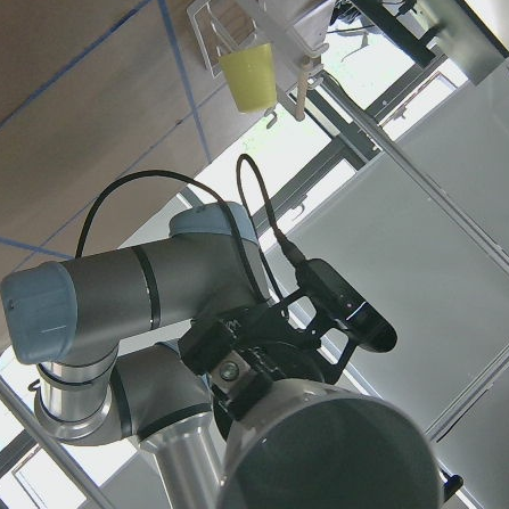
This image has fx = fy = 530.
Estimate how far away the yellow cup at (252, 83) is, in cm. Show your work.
Physical span ≈ 8.1 cm
Edges: (244, 50), (260, 110)
Span in pixels = √((260 - 244)² + (110 - 50)²) = 62 px
Depth = focal length × physical span / span in pixels = 530 × 8.1 / 62 = 69.2 cm
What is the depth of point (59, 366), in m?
0.50
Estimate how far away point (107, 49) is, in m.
0.65
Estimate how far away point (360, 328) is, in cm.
41.5
